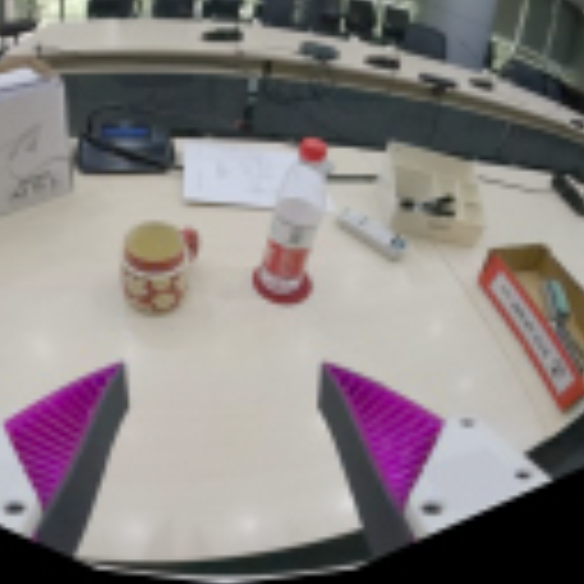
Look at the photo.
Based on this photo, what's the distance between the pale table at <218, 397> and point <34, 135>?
The direct distance between the pale table at <218, 397> and point <34, 135> works out to 19.4 in.
